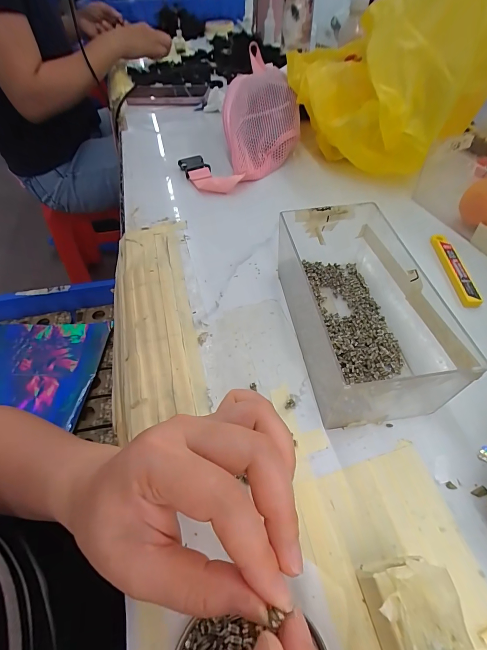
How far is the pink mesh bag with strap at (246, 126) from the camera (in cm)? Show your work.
Edges: (284, 70), (220, 193)
Actual size ≈ 21.5 cm
Apparent size = √((284 − 220)² + (193 − 70)²) = 139 px
Focal length ≈ 320 px
Depth = focal length × actual size / apparent size = 320 × 21.5 / 139 = 49.5 cm
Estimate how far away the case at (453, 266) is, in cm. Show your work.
Edges: (436, 234), (475, 307)
Actual size ≈ 8.6 cm
Apparent size = √((475 − 436)² + (307 − 234)²) = 83 px
Depth = focal length × actual size / apparent size = 320 × 8.6 / 83 = 33.2 cm
